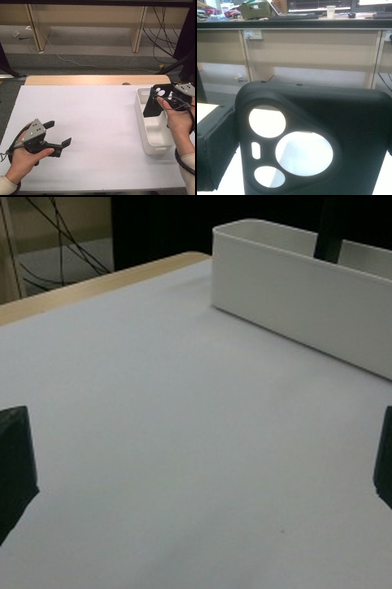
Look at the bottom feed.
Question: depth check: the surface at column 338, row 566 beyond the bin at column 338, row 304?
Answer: no

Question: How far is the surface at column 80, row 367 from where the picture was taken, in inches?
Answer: 13.3 in

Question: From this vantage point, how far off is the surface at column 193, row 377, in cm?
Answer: 34.3 cm

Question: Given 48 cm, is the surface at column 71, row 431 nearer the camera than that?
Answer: yes

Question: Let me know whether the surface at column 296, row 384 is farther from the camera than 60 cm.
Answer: no

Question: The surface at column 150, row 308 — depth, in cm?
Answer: 45.4 cm

